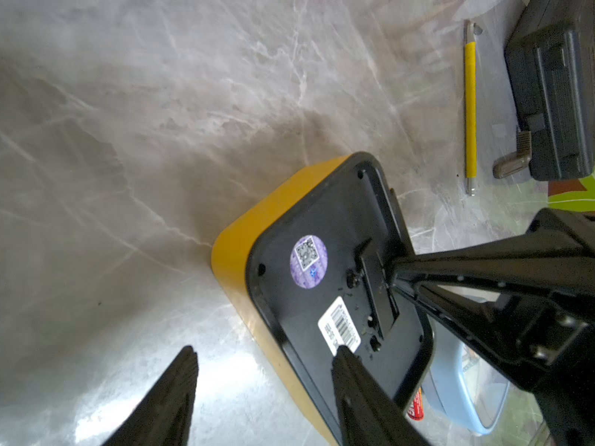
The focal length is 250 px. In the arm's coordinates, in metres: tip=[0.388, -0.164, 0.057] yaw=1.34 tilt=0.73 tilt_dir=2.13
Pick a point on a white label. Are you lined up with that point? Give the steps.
White label: pixel (336, 326)
Spot straight below the gripper: (219, 324)
Offset right in the picture ≈ 0.048 m
Offset up in the picture ≈ 0.001 m
Picture right, in the arm's axes = (cos(yaw), sin(yaw)) = (cos(1.34), sin(1.34)) = (0.229, 0.973)
Picture up, in the arm's axes = (-sin(yaw), cos(yaw)) = (-0.973, 0.229)
Move = offset right · picture right + offset up · picture up = 0.048 · (0.229, 0.973) + 0.001 · (-0.973, 0.229) = (0.010, 0.047) m
Target = tip + move = (0.388, -0.164) + (0.010, 0.047) = (0.398, -0.117) m
Length of the move = √(0.010² + 0.047²) = 0.048 m
Lined up (within 0.02 m)? 0.048 ≥ 0.02, so no
